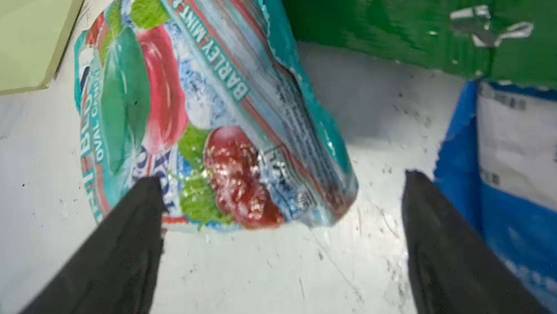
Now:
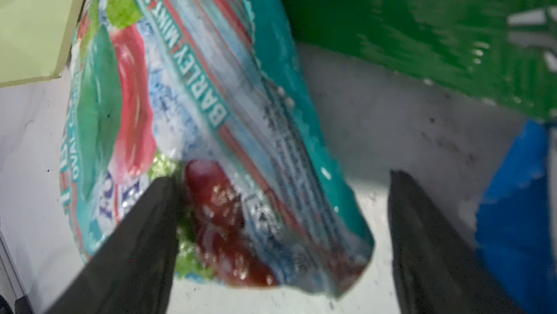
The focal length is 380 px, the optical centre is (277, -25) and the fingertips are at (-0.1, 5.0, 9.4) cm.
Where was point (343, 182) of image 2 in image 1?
[337, 134]
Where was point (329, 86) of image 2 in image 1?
[321, 76]
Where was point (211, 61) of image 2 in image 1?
[234, 51]
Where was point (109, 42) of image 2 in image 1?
[135, 41]
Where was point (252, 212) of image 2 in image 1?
[267, 163]
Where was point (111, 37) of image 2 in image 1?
[137, 37]
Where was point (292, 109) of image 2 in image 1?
[300, 82]
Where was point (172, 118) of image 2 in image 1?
[202, 97]
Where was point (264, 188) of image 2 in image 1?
[278, 144]
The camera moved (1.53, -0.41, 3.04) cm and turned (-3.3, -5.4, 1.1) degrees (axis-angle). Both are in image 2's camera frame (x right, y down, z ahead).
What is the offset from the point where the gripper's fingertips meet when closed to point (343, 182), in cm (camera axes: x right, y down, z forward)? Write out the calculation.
Same point in image 1: (337, 134)
Lens distortion: small
With the camera's turn undone = (337, 134) rotated by (3.3, 5.4, -1.1) degrees = (375, 110)
Disparity in y = 110 - 182 = -72 px
Pixels from centre = 110 - (-25) = 135 px
Depth = (focal length × move down - pixels from centre × move ahead) / disparity = (380 × (-0.41) - 135 × 3.04) / (-72) = (-155.8 - 410.4) / (-72) = -566.2 / (-72) = 7.9 cm
Right of the camera ≈ 1.4 cm
Down from the camera ≈ 4.0 cm
From the fingertips = (right, down, depth) - fingertips = (1.4, 4.0, 7.9) - (-0.1, 5.0, 9.4) = (1.5, -1.0, -1.5) cm
Is that point where the fingertips would close? maybe
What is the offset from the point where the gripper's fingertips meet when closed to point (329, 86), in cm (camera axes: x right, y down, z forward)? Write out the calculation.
Same point in image 1: (321, 76)
Lens distortion: small
With the camera's turn undone = (321, 76) rotated by (3.3, 5.4, -1.1) degrees = (359, 53)
Disparity in y = 53 - 86 = -33 px
Pixels from centre = 53 - (-25) = 78 px
Depth = (focal length × move down - pixels from centre × move ahead) / disparity = (380 × (-0.41) - 78 × 3.04) / (-33) = (-155.8 - 237.12) / (-33) = -392.92 / (-33) = 11.9 cm
Right of the camera ≈ 1.6 cm
Down from the camera ≈ 3.3 cm
From the fingertips = (right, down, depth) - fingertips = (1.6, 3.3, 11.9) - (-0.1, 5.0, 9.4) = (1.7, -1.7, 2.5) cm
Is that point where the fingertips would close? no
